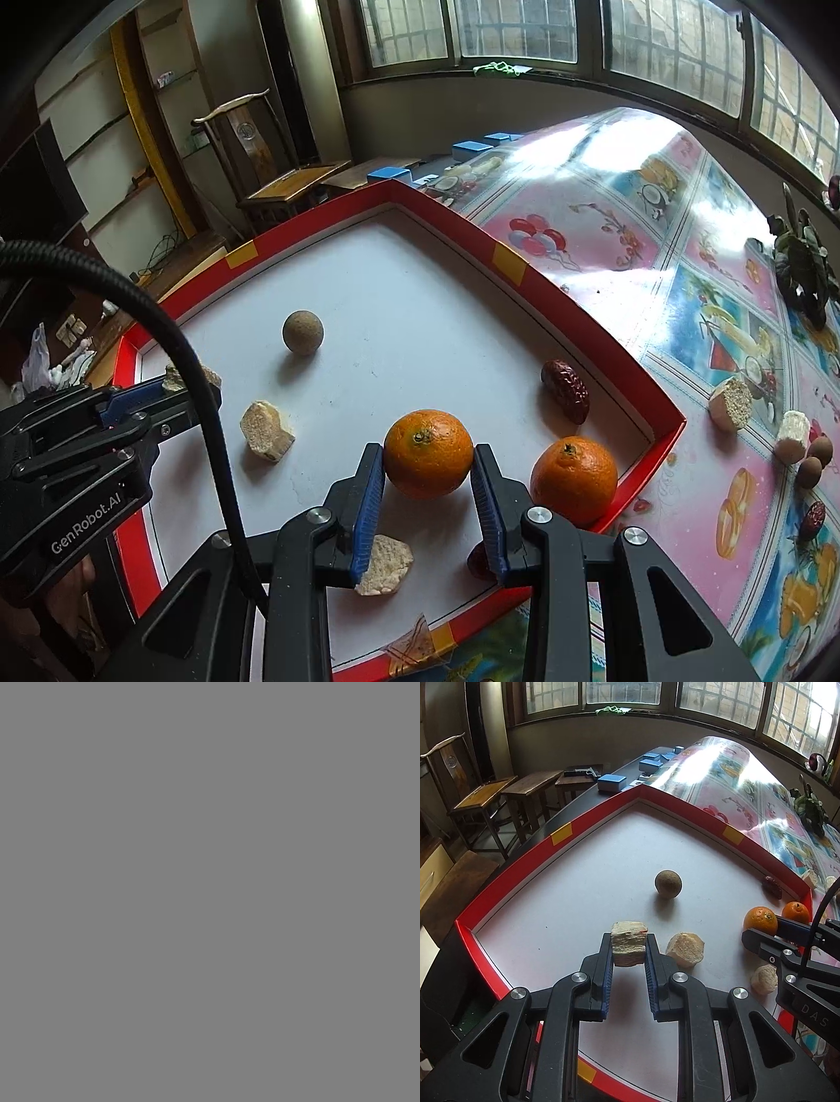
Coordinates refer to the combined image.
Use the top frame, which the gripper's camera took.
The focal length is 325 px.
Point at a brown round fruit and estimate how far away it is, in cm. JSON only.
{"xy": [303, 332], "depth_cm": 15.6}
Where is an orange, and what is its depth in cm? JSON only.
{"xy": [428, 453], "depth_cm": 10.7}
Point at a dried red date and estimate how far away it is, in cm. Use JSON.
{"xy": [565, 391], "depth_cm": 13.4}
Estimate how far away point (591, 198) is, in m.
0.224
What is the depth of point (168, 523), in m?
0.123
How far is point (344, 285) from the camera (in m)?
0.199
